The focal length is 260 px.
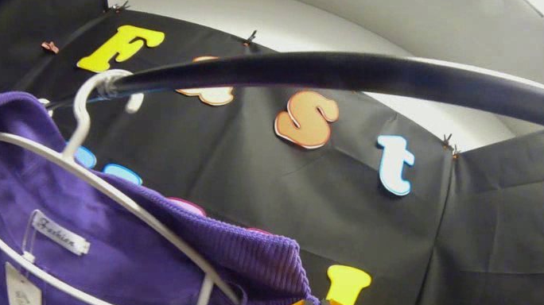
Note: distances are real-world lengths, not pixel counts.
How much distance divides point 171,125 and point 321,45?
3.913 ft

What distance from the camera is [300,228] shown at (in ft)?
2.12

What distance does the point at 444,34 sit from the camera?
132.3 centimetres

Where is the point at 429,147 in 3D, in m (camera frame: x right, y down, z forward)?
(0.692, -0.045, 0.976)

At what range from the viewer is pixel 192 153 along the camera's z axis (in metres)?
0.68

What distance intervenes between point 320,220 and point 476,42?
1.76 metres

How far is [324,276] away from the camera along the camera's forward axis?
0.59 meters

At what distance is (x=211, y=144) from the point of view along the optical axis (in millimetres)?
712

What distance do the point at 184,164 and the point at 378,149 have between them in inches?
26.05

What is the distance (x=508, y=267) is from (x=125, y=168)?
1188 mm

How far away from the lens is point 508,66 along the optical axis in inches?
44.23

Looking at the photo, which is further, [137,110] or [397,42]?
[397,42]

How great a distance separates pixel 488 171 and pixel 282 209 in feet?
2.92

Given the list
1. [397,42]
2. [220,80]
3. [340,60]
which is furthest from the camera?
[397,42]

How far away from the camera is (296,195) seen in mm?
697

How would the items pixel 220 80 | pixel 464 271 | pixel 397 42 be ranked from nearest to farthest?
pixel 220 80 → pixel 464 271 → pixel 397 42

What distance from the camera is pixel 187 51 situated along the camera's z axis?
0.84 metres

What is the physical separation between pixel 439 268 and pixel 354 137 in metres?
0.63

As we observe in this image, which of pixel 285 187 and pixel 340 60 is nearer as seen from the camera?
pixel 340 60

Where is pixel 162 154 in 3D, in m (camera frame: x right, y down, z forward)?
(-0.303, -0.002, 0.658)

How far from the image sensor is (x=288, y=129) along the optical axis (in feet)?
2.65

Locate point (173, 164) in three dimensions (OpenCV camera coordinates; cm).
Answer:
(-26.7, 3.1, 65.3)

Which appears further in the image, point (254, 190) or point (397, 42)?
point (397, 42)
